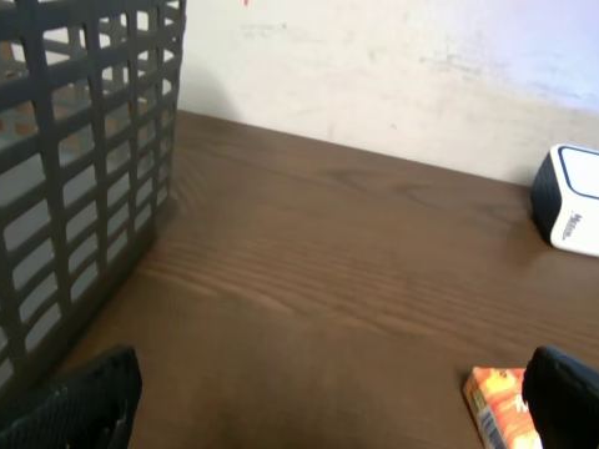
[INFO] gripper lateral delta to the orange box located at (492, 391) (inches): right 4.1
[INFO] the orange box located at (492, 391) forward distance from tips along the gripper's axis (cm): 11.4
